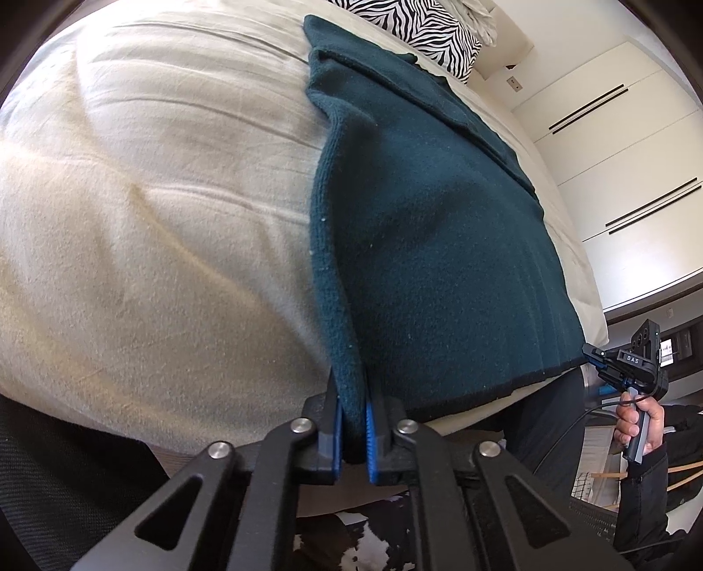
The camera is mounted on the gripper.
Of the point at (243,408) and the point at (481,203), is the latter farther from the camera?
yes

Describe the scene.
A gripper holds the edge of a dark teal garment or cloth laid out on a cream-covered bed. At the right, a person's hand holds another gripper device at the cloth's far corner. A zebra-striped pillow and white cabinets with dark handles are in the background.

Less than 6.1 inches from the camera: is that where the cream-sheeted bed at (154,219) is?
yes

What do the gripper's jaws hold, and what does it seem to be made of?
Soft, fleece-like fabric

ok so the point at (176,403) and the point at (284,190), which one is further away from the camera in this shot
the point at (284,190)

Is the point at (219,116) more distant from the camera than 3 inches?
yes

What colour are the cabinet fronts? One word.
White

